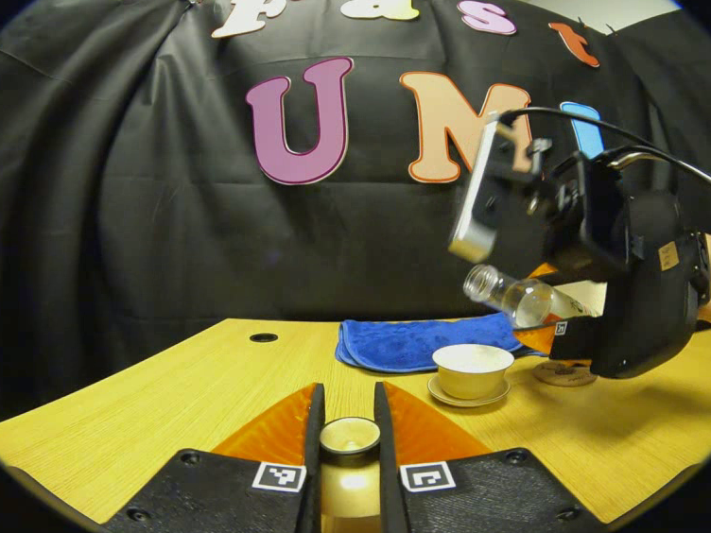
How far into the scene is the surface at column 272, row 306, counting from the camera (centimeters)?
65.7 cm
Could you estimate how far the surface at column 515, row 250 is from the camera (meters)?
0.622 m
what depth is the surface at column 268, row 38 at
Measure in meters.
0.583 m
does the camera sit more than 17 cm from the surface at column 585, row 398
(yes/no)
yes
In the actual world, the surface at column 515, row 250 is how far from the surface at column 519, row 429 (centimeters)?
51.3 cm
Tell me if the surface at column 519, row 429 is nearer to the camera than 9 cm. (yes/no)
no
